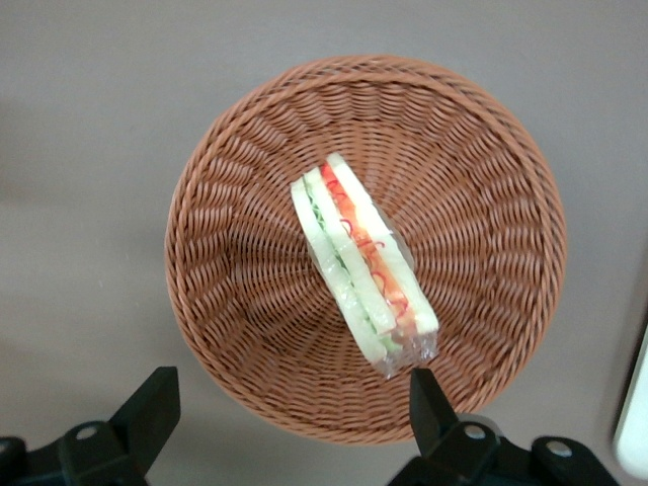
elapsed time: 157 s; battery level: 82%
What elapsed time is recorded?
The recorded elapsed time is 157 seconds.
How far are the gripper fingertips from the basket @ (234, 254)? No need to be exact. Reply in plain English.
Measured at the fingertips, my distance to the basket @ (234, 254) is 7in.
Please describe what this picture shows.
A plastic-wrapped sandwich lies in a round brown woven basket on a grey surface, with two black gripper fingers at the lower edge and part of a white object at the right.
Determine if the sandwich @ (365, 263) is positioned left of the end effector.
No.
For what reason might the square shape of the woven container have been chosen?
The woven container is round, not square.
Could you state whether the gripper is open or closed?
The gripper is open.
